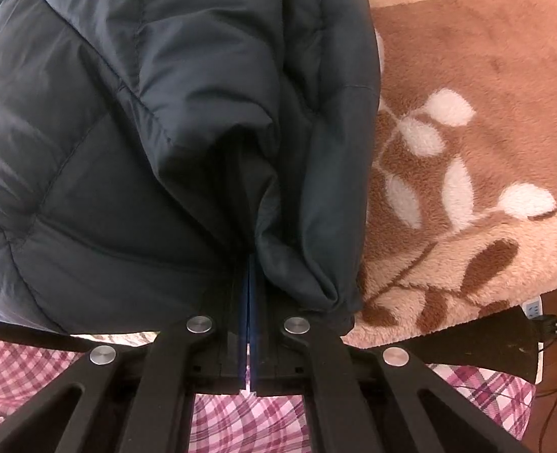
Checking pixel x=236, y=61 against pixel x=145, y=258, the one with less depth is pixel x=236, y=61.
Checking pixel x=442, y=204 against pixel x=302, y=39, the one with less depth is pixel x=302, y=39.
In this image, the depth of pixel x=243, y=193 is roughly 4 inches.
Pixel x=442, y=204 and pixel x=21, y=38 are 8 inches apart.
